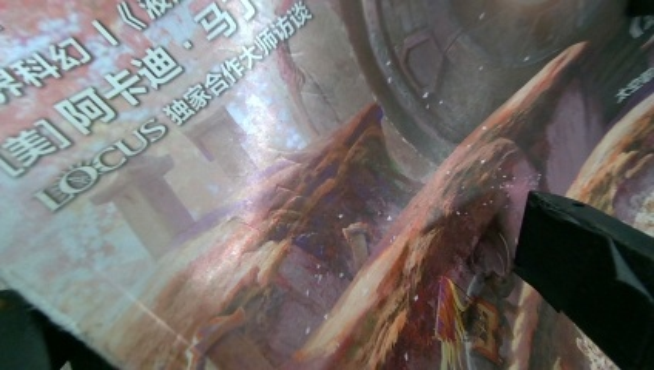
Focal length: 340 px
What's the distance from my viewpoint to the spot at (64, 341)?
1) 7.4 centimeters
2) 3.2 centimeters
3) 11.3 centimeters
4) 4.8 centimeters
4
